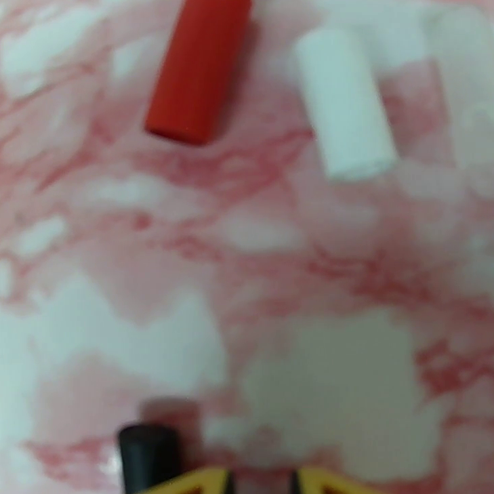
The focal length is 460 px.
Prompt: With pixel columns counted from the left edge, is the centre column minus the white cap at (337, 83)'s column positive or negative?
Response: Negative

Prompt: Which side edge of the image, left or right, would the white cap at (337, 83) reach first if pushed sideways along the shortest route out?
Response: Right

